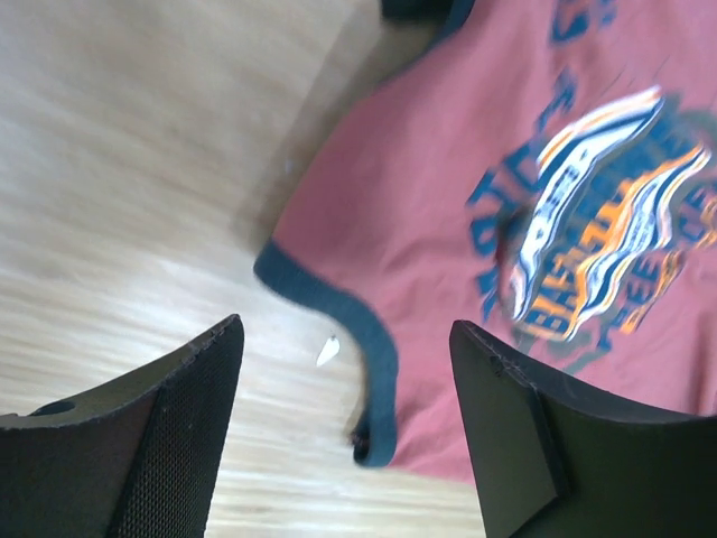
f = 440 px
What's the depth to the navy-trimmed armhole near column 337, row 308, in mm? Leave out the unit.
190
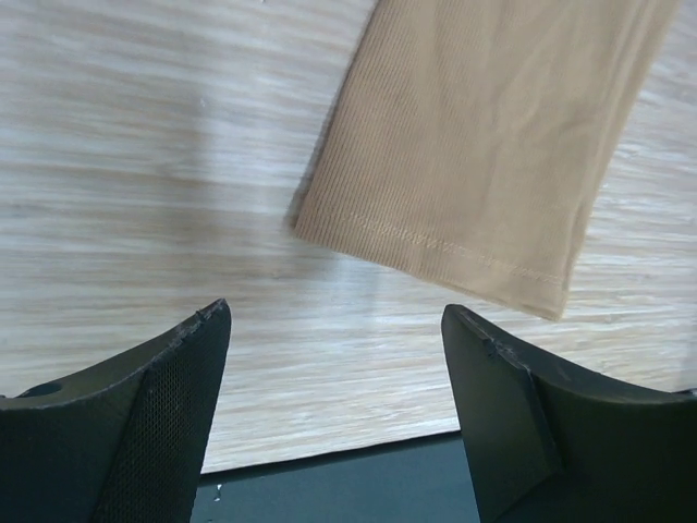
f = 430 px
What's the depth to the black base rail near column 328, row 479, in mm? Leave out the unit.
210
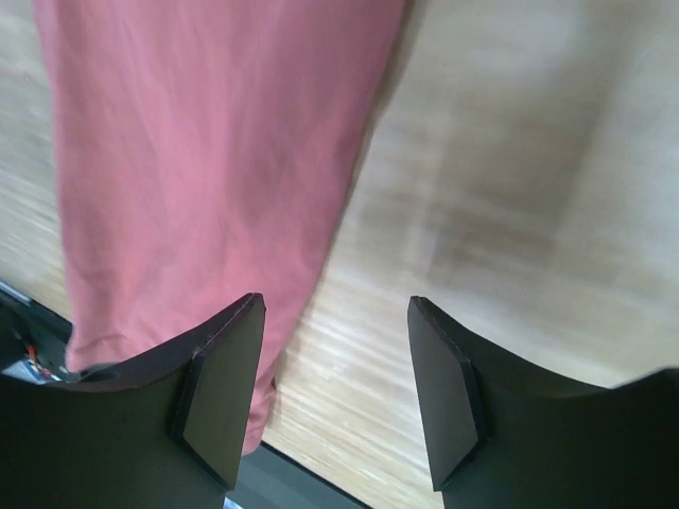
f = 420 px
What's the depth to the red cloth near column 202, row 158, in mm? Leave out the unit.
185
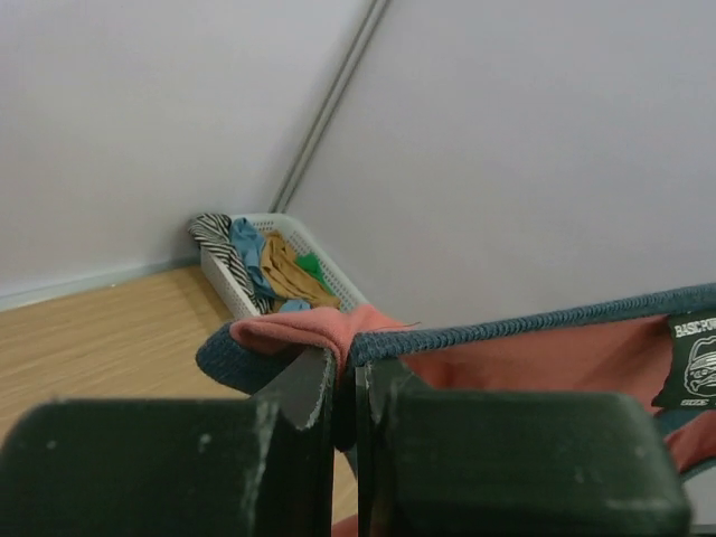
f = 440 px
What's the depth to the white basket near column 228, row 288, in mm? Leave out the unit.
809
